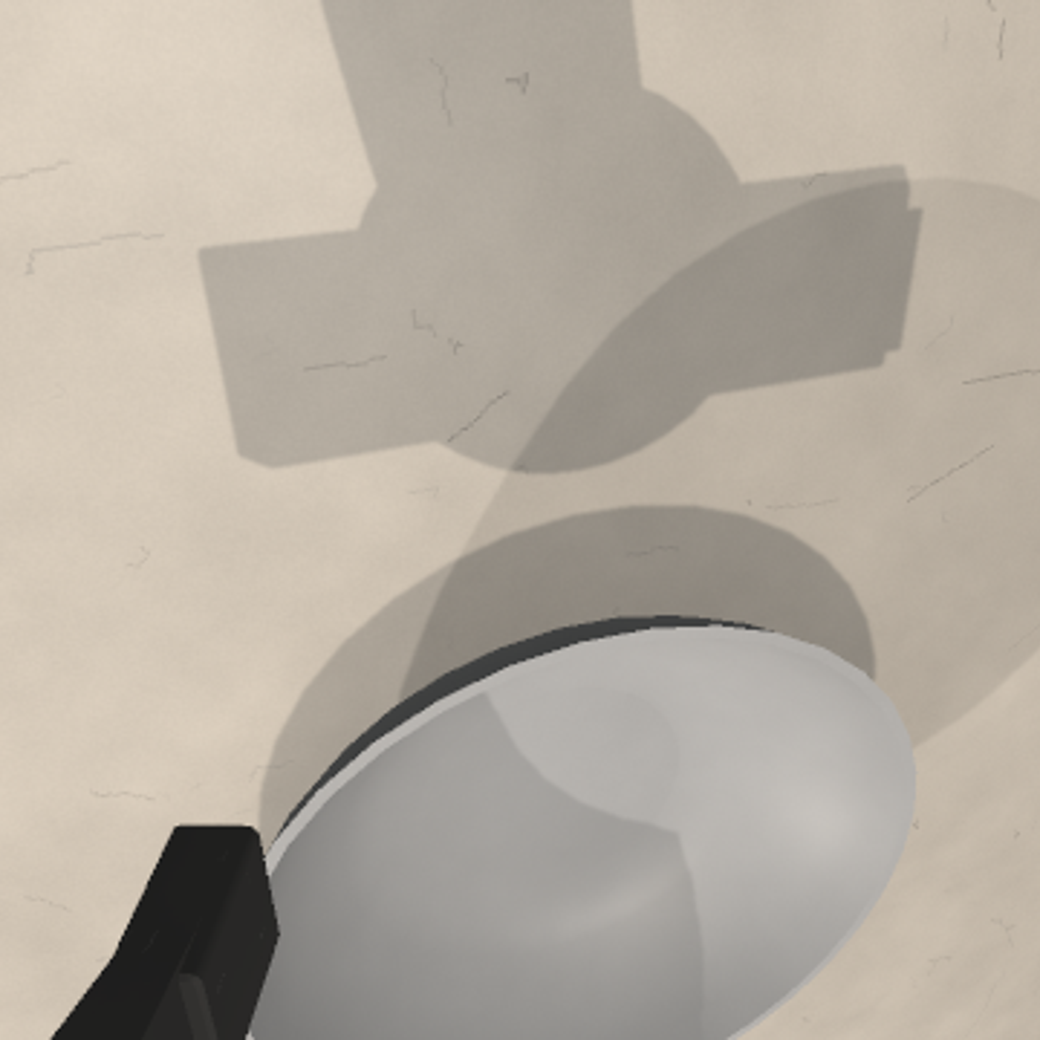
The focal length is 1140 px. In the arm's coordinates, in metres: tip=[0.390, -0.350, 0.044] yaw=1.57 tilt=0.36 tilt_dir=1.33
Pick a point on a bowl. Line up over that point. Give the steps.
Bowl: at (590, 842)
Spot straight below the gripper: (450, 379)
Offset right in the picture ~ 0.026 m
Offset up in the picture ~ -0.144 m
Picture right, in the arm's axes = (cos(yaw), sin(yaw)) = (cos(1.57), sin(1.57)) = (0.001, 1.000)
Picture up, in the arm's axes = (-sin(yaw), cos(yaw)) = (-1.000, 0.001)
Move = offset right * picture right + offset up * picture up = 0.026 * (0.001, 1.000) + (-0.144) * (-1.000, 0.001) = (0.144, 0.026) m
New position = tip + move = (0.390, -0.350) + (0.144, 0.026) = (0.534, -0.324) m
Length of the move = sqrt(0.144**2 + 0.026**2) = 0.146 m
Lined up before the move (within 0.02 m)? 0.146 >= 0.02, so no
